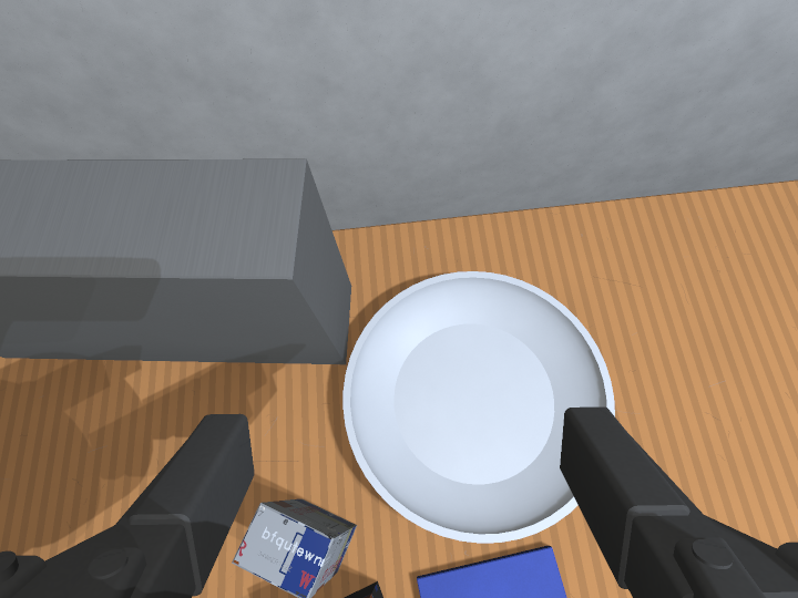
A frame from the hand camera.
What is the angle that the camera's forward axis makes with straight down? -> 21 deg.
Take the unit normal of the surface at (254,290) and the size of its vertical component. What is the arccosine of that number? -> 90 deg.
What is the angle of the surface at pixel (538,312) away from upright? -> 50 deg.
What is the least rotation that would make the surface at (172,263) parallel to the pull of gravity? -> 90 deg.
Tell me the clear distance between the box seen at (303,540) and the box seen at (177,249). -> 0.081 meters.
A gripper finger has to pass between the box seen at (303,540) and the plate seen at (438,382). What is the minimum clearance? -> 0.022 meters.
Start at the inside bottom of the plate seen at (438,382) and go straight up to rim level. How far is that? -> 0.020 meters.
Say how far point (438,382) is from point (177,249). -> 0.176 meters.
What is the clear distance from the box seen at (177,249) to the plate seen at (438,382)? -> 0.006 meters.
